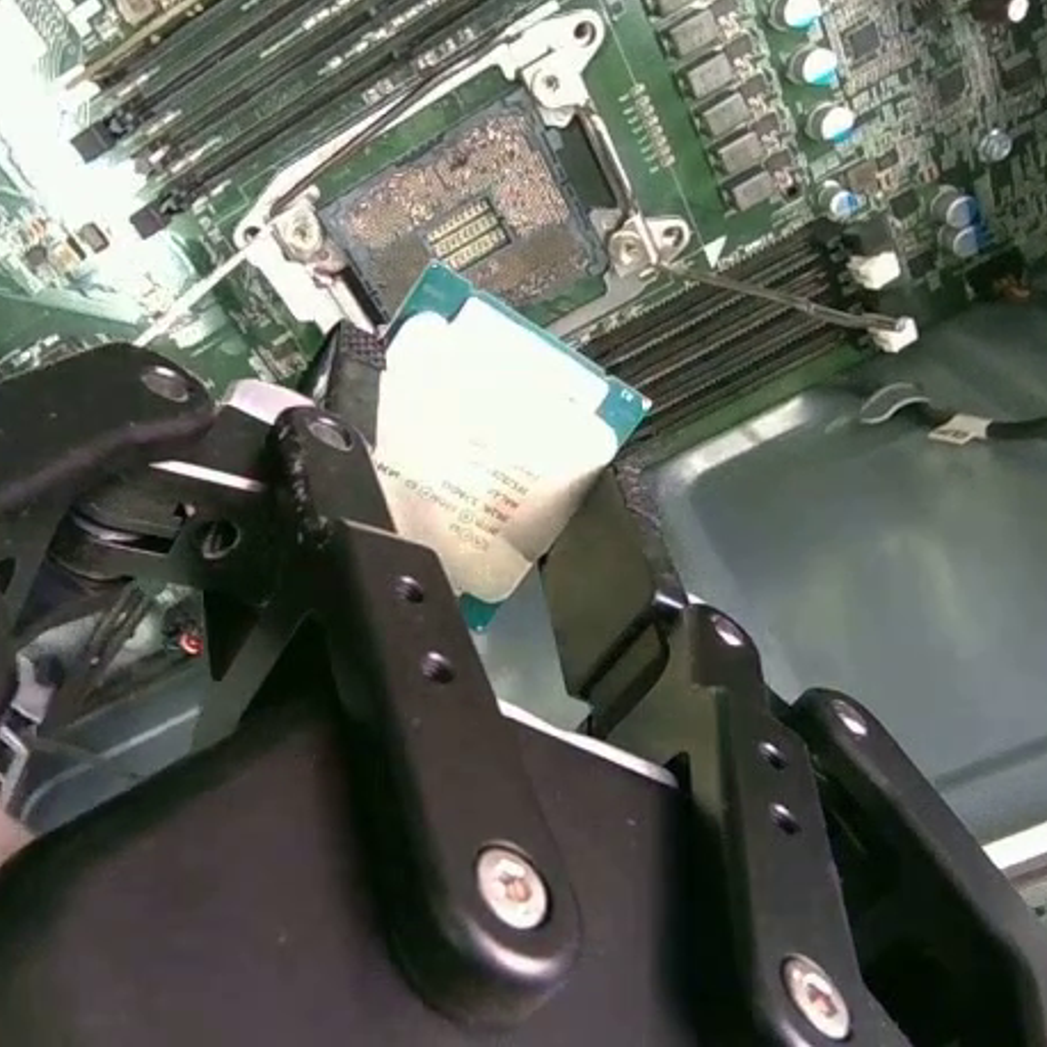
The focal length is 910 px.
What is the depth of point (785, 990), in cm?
6.7
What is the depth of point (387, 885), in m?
0.066
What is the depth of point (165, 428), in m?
0.101
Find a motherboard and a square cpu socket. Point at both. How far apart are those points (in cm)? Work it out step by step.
Motherboard: pixel (206, 156), depth ≈ 22.2 cm
Square cpu socket: pixel (481, 202), depth ≈ 22.9 cm
Difference in the image plane ≈ 6.9 cm
Depth difference = 22.9 − 22.2 = 0.7 cm
Distance = √(difference in the image plane² + depth difference²) = √(6.9² + 0.7²) = 6.9 cm
